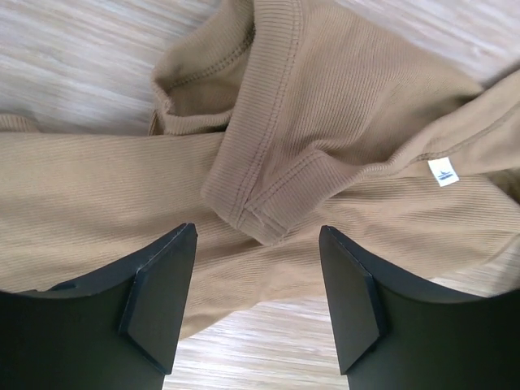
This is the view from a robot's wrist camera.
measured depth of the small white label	17.9 centimeters
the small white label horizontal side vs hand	right
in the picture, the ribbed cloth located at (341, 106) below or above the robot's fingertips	above
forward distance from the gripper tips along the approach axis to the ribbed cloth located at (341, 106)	5.7 centimeters
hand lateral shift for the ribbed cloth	4.4 centimeters right
